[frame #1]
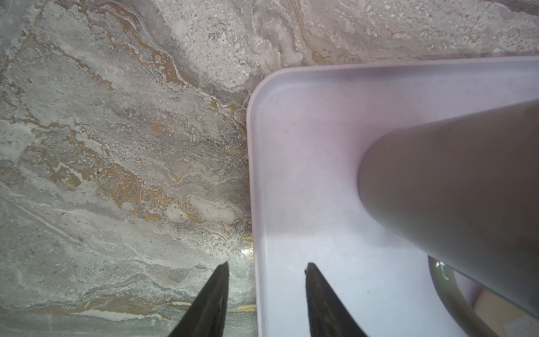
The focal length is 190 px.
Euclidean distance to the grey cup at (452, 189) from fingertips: 3.5 in
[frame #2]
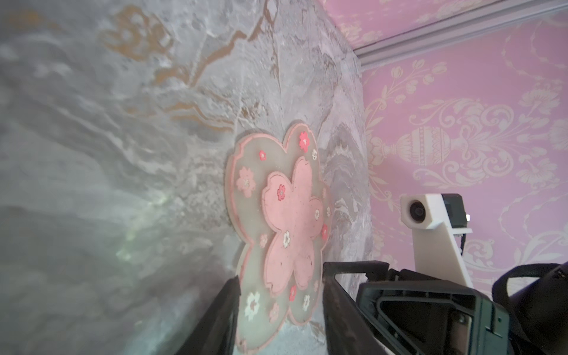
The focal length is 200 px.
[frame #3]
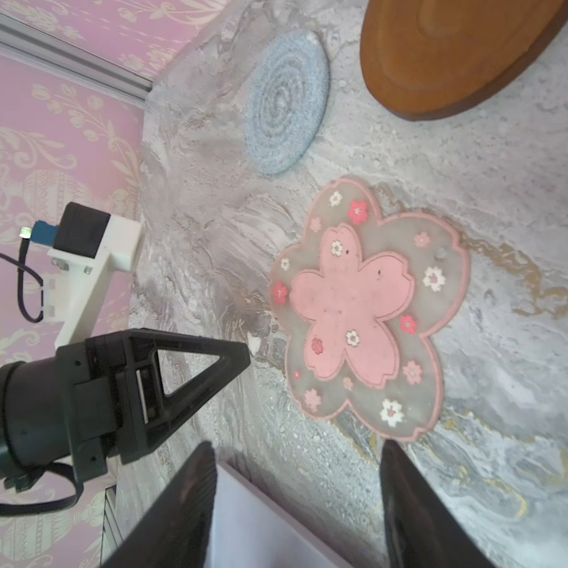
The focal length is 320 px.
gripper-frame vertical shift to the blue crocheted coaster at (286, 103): up: 3.5 in
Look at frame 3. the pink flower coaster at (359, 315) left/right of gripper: right
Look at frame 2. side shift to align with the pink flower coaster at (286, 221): right: 0.2 in
